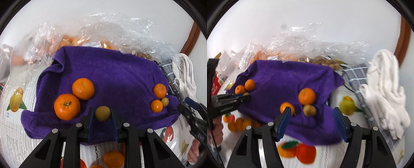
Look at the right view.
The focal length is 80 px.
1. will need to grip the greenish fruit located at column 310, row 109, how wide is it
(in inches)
1.1in
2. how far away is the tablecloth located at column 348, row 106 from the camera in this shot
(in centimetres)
20.0cm
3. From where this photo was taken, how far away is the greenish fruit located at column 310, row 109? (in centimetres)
16.2cm
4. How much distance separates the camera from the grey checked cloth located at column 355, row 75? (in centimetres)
22.8cm
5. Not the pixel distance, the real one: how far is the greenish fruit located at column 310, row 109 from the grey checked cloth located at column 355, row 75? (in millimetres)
183mm
